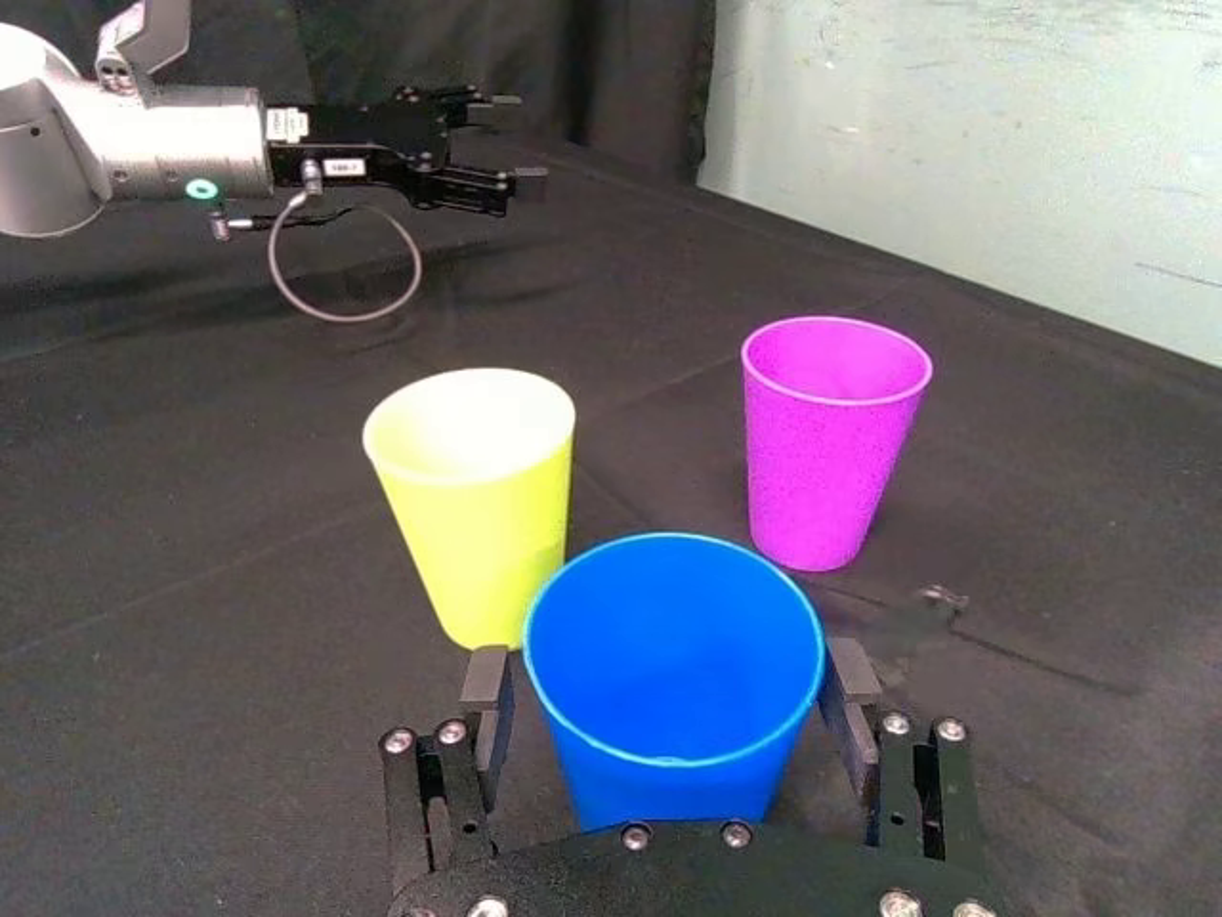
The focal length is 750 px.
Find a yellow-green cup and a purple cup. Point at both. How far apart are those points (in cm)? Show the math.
Yellow-green cup: pixel (468, 447), depth ≈ 25.6 cm
Purple cup: pixel (812, 453), depth ≈ 25.3 cm
Difference across the image ≈ 11.6 cm
Depth difference = 25.6 − 25.3 = 0.3 cm
Distance = √(difference across the image² + depth difference²) = √(11.6² + 0.3²) = 11.6 cm
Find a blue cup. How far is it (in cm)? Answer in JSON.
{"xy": [673, 648], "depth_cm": 20.5}
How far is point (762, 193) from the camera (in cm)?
101.9
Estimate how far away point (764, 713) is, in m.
0.191
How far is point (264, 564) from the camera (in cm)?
29.8
